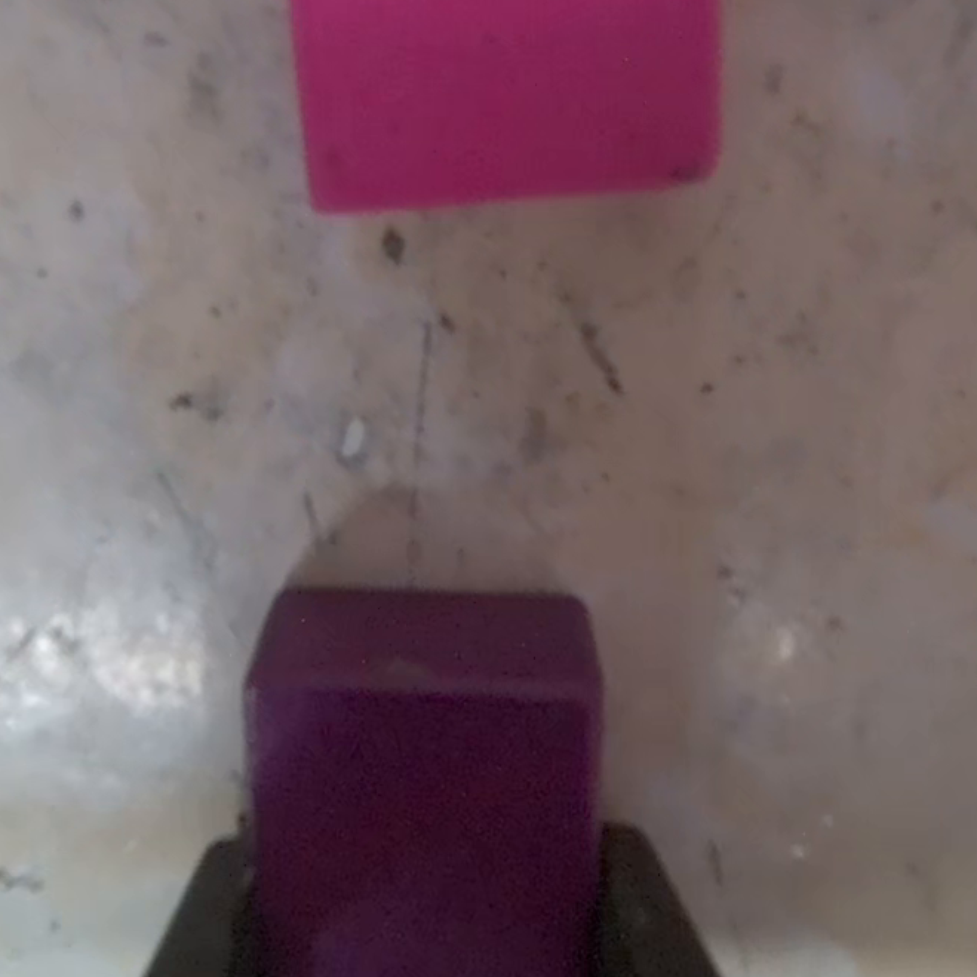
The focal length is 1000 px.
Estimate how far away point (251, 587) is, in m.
0.09
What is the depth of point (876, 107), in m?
0.08
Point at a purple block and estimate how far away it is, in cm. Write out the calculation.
Pixel: (421, 703)
Endpoints: (260, 922), (587, 922)
Apparent size = 587 − 260 = 327 px
Actual size ≈ 2.8 cm
Depth = focal length × actual size ÷ apparent size = 1000 × 2.8 ÷ 327 = 8.6 cm
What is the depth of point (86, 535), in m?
0.09
